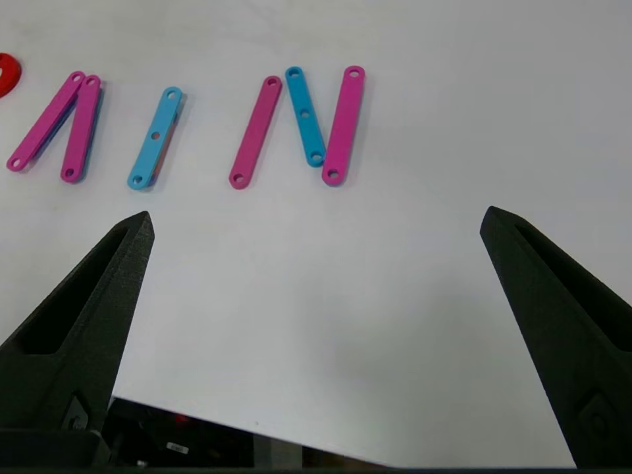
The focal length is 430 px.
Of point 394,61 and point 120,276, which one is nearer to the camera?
point 120,276

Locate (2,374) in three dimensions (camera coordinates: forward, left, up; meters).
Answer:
(0.069, 0.054, -0.024)

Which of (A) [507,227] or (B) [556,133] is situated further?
(B) [556,133]

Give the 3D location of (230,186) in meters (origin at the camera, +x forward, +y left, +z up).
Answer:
(0.379, 0.077, 0.045)

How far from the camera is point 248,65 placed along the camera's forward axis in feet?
1.430

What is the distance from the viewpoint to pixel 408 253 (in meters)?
0.342

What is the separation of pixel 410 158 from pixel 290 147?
10.6 centimetres

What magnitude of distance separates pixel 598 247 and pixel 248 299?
267 millimetres

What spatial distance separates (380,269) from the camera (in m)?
0.338

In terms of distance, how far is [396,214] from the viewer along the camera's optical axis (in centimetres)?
35.7

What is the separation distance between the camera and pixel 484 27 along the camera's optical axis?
433 millimetres

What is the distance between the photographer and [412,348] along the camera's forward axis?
1.023ft

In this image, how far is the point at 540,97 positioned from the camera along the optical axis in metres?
0.395

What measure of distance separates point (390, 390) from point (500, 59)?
319mm

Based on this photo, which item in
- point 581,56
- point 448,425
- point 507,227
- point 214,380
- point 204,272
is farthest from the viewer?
point 581,56

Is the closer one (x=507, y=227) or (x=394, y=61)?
(x=507, y=227)

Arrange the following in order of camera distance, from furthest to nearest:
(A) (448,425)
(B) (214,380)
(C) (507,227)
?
1. (B) (214,380)
2. (A) (448,425)
3. (C) (507,227)

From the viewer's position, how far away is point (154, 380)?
0.313m

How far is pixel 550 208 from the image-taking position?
35.0cm

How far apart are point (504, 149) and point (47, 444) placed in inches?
15.28

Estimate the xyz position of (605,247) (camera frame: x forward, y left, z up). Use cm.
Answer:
(33.4, -21.5, -0.8)

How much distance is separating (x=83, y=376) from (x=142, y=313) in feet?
0.902

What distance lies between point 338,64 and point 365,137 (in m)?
0.091
